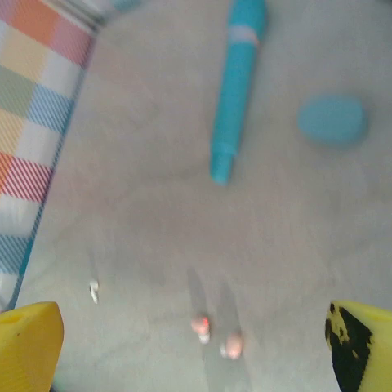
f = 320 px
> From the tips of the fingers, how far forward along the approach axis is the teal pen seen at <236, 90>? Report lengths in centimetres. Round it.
That'd be 31 centimetres.
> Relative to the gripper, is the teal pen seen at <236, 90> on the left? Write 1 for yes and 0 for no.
0
